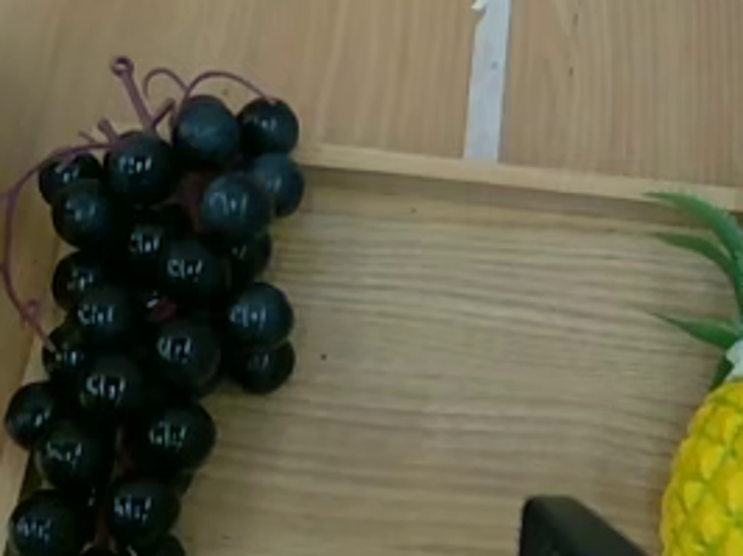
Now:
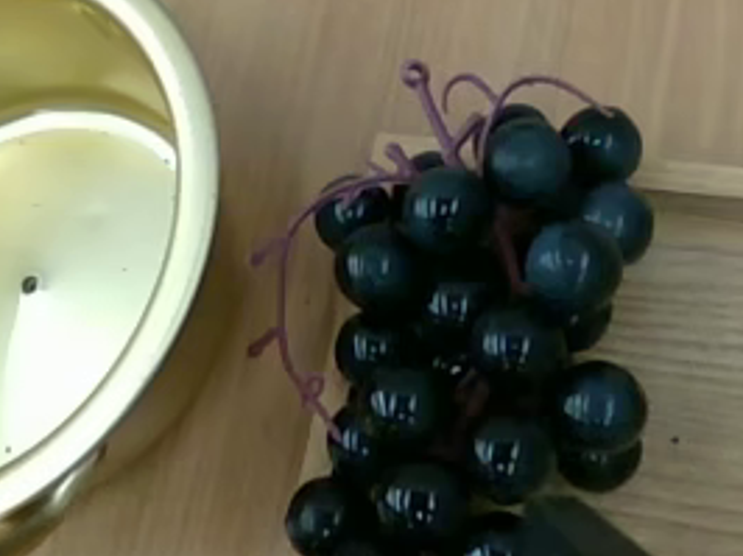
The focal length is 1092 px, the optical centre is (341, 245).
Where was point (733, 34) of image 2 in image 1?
[380, 59]
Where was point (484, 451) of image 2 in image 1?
[164, 345]
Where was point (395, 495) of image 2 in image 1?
[92, 382]
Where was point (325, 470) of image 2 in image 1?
[40, 377]
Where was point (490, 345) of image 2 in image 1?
[172, 268]
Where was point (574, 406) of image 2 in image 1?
[236, 313]
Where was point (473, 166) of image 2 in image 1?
[165, 136]
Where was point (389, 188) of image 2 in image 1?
[100, 155]
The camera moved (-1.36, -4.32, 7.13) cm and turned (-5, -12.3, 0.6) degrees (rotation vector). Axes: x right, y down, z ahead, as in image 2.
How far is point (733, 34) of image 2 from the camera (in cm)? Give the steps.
Same point in image 1: (380, 59)
Lens distortion: small
Corrected for the turn = (380, 59) rotated by (5, 12.3, -0.6) degrees = (621, -50)
Parallax in x = 621 − 733 = -112 px
Pixels from centre = 621 − 341 = 280 px
Depth = (focal length × move right − pixels from centre × move ahead) / parallax = (1092 × (-1.36) − 280 × 7.13) / (-112) = (-1485.12 − 1996.4) / (-112) = -3481.52 / (-112) = 31.1 cm
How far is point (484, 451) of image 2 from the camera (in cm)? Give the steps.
Same point in image 1: (164, 345)
Lens distortion: small
Corrected for the turn = (164, 345) rotated by (5, 12.3, -0.6) degrees = (401, 249)
Parallax in y = 249 − 451 = -202 px
Pixels from centre = 249 − 245 = 4 px
Depth = (focal length × move down − pixels from centre × move ahead) / parallax = (1092 × (-4.32) − 4 × 7.13) / (-202) = (-4717.44 − 28.52) / (-202) = -4745.96 / (-202) = 23.5 cm
